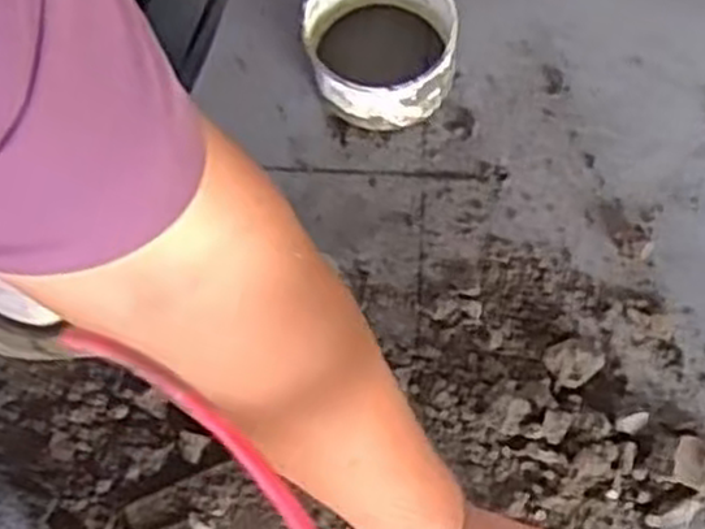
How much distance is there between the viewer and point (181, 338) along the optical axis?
0.367 m

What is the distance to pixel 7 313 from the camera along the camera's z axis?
2.085 ft

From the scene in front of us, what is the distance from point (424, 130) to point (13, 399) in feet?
1.168

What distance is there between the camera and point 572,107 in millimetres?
738

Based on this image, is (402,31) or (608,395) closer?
(608,395)

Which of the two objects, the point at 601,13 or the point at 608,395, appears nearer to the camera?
the point at 608,395

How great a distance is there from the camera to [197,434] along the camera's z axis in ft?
2.159

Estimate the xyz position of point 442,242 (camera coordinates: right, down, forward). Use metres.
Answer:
(0.068, -0.016, 0.711)

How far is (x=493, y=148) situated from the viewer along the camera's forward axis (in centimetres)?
73.4

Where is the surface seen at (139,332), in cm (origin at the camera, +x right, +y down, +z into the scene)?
(-7.8, 2.5, 36.3)

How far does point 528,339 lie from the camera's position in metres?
0.686

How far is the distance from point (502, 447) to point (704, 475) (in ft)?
0.459

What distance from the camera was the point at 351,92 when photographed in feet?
2.276

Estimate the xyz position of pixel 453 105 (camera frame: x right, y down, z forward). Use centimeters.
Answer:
(7.8, -12.1, 73.9)

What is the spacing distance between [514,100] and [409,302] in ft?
0.594

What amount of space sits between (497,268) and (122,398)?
0.928ft

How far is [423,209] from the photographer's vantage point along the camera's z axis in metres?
0.719

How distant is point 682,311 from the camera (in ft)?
2.262

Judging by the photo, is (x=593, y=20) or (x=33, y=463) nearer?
(x=33, y=463)

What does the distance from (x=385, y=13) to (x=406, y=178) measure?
0.475ft

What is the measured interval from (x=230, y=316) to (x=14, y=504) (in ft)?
1.275
